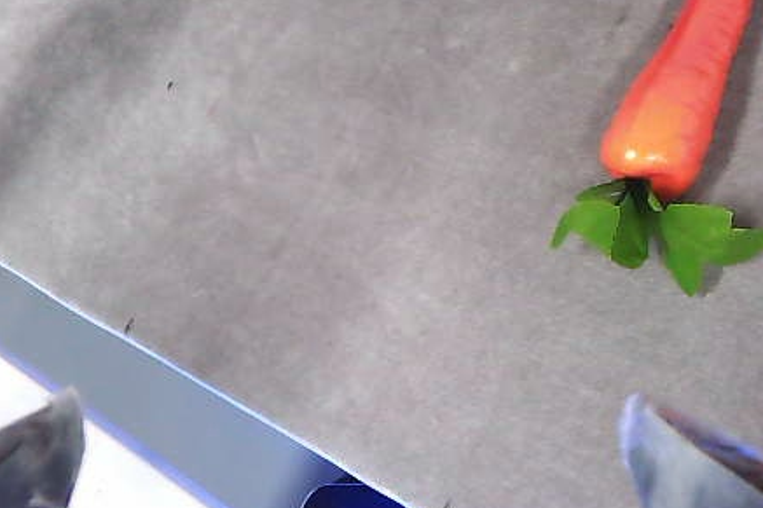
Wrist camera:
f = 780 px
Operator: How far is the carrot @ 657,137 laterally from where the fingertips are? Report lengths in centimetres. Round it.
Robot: Right 13 cm.
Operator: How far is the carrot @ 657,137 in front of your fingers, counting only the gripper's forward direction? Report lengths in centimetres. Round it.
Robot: 21 cm.
